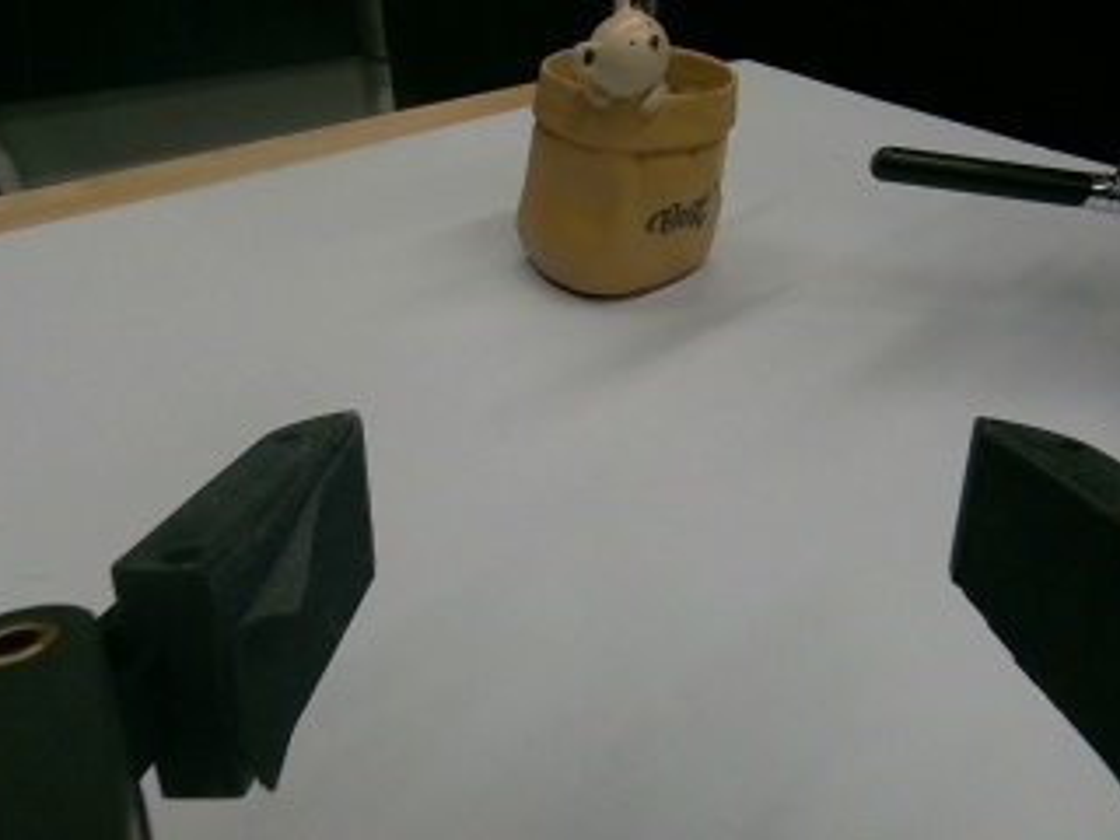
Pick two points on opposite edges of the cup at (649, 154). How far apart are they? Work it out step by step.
Real size ≈ 7.4 cm
Endpoints: (532, 135), (722, 167)
Size in the image = √((722 − 532)² + (167 − 135)²) = 193 px
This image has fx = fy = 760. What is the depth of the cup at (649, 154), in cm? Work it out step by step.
Depth = focal length × real size / size in the image = 760 × 7.4 / 193 = 29.1 cm
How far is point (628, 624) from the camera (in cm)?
18.6
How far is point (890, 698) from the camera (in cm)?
17.4
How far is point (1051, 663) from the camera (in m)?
0.08
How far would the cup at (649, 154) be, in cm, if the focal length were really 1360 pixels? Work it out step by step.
Depth = focal length × real size / size in the image = 1360 × 7.4 / 193 = 52.1 cm
